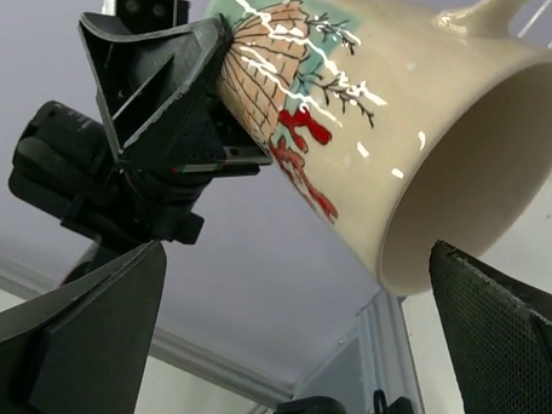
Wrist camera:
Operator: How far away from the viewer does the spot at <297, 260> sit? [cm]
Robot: Roughly 69.5 cm from the viewpoint.
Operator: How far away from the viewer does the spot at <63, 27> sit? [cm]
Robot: Roughly 54.8 cm from the viewpoint.
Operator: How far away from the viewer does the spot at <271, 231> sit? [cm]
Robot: Roughly 67.2 cm from the viewpoint.
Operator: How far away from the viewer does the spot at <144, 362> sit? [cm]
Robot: Roughly 13.3 cm from the viewpoint.
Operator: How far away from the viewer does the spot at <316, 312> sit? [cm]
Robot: Roughly 74.6 cm from the viewpoint.
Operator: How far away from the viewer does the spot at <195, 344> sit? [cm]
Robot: Roughly 79.6 cm from the viewpoint.
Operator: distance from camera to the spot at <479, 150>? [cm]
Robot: Its depth is about 16.9 cm.
